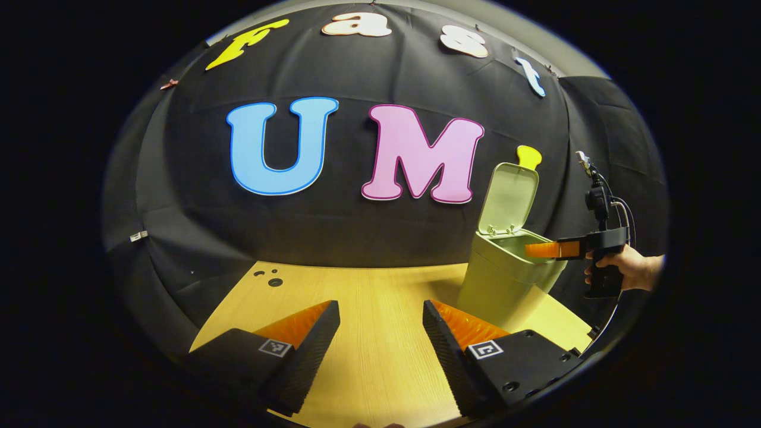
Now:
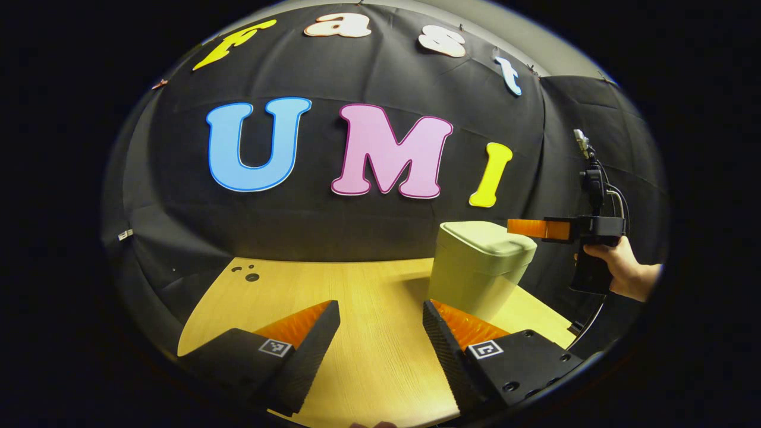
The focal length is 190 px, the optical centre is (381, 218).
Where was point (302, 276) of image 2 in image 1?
[328, 282]
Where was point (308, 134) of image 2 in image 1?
[336, 136]
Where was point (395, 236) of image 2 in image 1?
[426, 241]
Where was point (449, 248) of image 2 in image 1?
[483, 254]
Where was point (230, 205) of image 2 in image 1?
[254, 208]
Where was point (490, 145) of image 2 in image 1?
[520, 148]
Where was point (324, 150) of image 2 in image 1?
[354, 152]
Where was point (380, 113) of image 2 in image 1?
[411, 114]
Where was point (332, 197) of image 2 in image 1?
[362, 201]
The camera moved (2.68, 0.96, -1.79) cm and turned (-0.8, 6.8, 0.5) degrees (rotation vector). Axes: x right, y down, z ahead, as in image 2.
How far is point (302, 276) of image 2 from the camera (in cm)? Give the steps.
Same point in image 1: (328, 282)
Lens distortion: too large to triangulate
Estimated depth ≈ 56.5 cm
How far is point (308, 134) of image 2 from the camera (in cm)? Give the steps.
Same point in image 1: (336, 136)
Lens distortion: too large to triangulate
Estimated depth ≈ 44.5 cm
